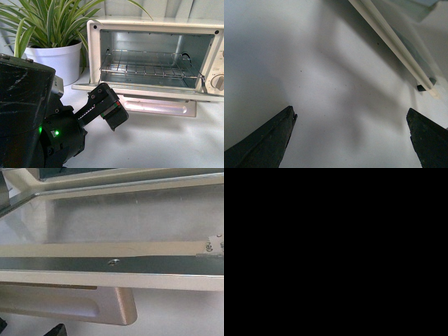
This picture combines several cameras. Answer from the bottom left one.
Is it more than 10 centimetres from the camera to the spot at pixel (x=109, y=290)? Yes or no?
Yes.
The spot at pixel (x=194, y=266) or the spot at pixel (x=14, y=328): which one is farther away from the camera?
The spot at pixel (x=14, y=328).
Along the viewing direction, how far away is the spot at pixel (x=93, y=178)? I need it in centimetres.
32.2 centimetres.
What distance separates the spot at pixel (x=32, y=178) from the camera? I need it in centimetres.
36.3 centimetres.
